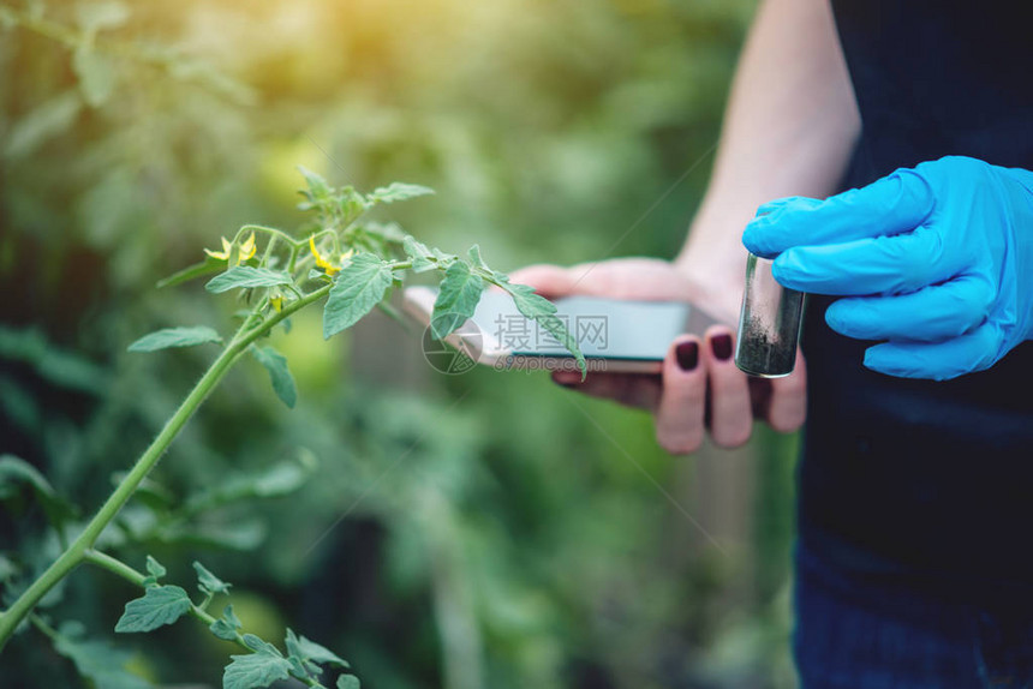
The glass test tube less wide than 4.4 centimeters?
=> yep
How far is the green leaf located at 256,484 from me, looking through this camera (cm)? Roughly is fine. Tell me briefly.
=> Looks like 52 centimeters.
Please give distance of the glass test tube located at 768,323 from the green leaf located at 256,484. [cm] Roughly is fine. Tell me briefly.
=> About 22 centimeters.
